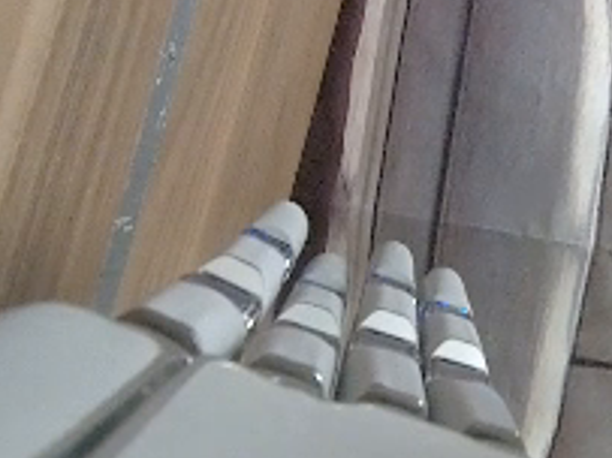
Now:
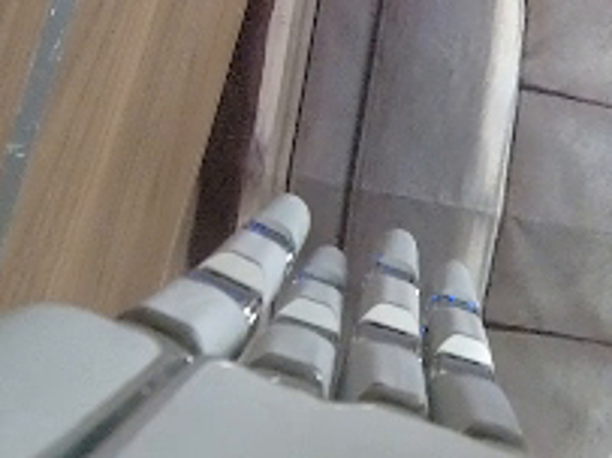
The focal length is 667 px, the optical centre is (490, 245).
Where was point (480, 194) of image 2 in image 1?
[571, 226]
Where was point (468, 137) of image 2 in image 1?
[558, 166]
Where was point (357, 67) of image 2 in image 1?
[442, 98]
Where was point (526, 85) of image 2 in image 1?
out of view
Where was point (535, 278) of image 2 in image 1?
out of view
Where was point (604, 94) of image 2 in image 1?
out of view
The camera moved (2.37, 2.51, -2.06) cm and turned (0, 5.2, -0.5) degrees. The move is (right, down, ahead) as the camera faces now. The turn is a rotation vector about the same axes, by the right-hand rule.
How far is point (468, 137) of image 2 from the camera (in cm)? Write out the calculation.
Same point in image 1: (558, 166)
Lens distortion: small, but non-square pixels can throw off triangulation
Depth by eye ≈ 53.4 cm
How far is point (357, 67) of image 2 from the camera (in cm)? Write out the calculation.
Same point in image 1: (442, 98)
Lens distortion: small, but non-square pixels can throw off triangulation
Depth by eye ≈ 53.2 cm
